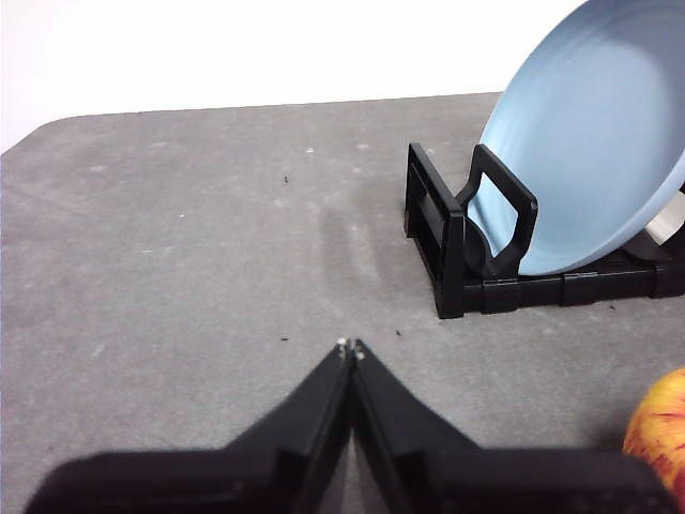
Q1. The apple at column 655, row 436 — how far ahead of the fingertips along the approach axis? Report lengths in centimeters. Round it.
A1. 3 centimeters

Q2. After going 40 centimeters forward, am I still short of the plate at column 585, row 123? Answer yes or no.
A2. No

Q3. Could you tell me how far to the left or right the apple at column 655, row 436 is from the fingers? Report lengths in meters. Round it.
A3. Right 0.11 meters

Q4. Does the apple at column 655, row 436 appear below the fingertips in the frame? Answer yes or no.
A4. Yes

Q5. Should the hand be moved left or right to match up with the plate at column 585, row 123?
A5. Right

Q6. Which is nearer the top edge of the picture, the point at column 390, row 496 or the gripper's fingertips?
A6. The gripper's fingertips

